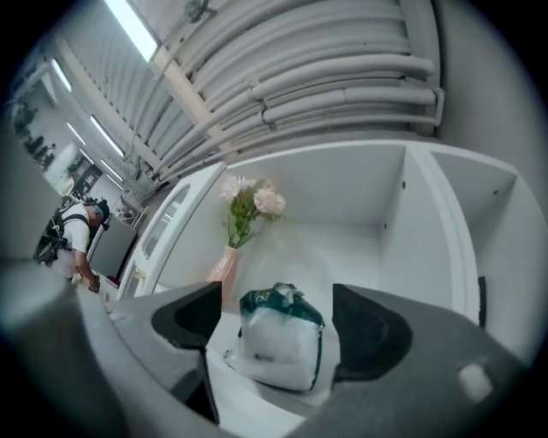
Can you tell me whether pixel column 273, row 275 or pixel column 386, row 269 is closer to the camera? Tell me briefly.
It looks like pixel column 386, row 269 is nearer.

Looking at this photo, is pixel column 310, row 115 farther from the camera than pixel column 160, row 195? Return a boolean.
false

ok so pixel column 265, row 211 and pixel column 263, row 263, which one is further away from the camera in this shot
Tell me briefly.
Pixel column 263, row 263 lies farther out.

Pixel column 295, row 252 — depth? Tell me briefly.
356 mm or so.

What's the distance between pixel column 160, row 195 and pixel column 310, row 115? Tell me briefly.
approx 3150 mm

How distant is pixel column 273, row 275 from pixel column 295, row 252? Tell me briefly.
Around 88 mm, point to point.

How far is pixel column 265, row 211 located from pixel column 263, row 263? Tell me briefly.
Roughly 197 mm in a straight line.

